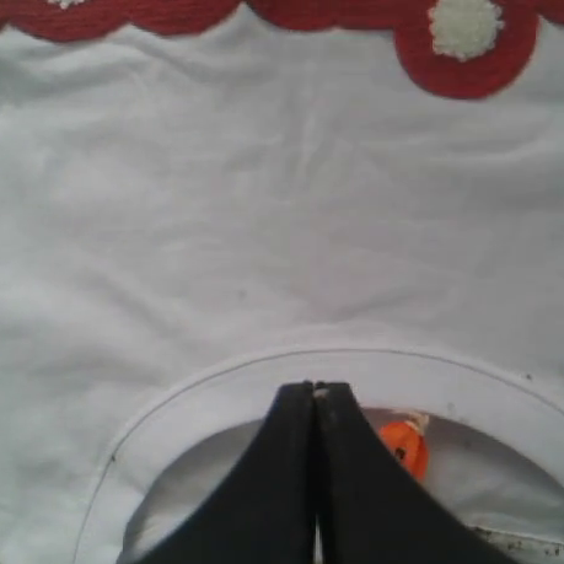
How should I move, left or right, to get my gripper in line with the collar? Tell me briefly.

Right for the collar.

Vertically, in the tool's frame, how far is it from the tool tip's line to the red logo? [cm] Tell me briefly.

Nudge it 6.1 centimeters up.

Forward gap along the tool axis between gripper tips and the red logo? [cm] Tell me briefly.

8.2 centimeters in the pointing direction.

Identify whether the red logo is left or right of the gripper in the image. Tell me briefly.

I'd say right.

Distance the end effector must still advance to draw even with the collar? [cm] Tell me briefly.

Estimated 5.5 centimeters.

